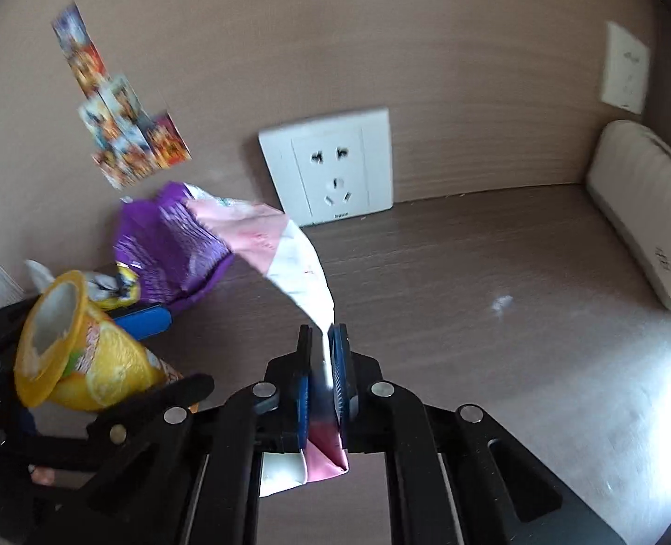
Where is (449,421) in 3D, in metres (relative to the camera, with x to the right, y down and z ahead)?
(0.033, 0.042, 0.069)

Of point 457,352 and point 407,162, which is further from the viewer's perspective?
point 407,162

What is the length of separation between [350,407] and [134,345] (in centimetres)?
9.7

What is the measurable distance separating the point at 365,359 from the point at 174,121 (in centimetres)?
18.9

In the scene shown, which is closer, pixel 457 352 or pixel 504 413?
pixel 504 413

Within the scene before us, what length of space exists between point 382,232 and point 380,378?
154mm

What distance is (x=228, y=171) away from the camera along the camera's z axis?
19.3 cm

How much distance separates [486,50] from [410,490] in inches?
8.96

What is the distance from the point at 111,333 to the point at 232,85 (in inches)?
6.16

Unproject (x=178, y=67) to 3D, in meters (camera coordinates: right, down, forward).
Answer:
(-0.098, -0.130, 0.125)

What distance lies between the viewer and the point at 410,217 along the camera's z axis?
0.751 feet

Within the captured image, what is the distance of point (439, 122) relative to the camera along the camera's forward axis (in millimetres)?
175

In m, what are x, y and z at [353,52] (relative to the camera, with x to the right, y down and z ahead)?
(0.012, -0.133, 0.135)

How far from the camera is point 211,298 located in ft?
0.682

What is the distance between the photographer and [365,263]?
0.207 m

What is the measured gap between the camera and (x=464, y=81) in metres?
0.149

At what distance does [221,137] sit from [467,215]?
20.2cm

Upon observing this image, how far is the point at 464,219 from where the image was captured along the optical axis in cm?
21.9

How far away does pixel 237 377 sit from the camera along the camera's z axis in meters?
0.165

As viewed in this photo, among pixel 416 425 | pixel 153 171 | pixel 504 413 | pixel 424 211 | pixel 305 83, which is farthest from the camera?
pixel 424 211

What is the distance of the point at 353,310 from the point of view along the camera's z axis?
0.607 feet

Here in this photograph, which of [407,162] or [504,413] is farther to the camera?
[407,162]

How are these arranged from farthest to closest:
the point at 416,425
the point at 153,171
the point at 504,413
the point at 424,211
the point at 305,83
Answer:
the point at 424,211
the point at 153,171
the point at 305,83
the point at 504,413
the point at 416,425
